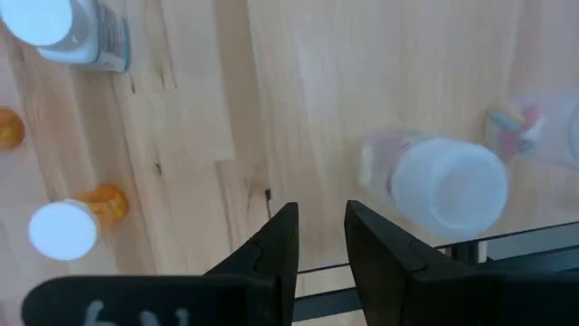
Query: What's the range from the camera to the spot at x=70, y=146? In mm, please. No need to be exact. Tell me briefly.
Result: The camera is 265 mm from the spot at x=70, y=146.
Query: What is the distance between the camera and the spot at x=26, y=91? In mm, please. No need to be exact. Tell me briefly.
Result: Approximately 252 mm.
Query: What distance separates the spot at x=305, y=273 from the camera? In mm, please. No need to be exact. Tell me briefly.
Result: Close to 155 mm.
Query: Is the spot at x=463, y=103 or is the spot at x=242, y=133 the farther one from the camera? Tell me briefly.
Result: The spot at x=242, y=133.
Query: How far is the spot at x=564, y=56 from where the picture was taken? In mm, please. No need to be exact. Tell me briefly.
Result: I'd estimate 154 mm.
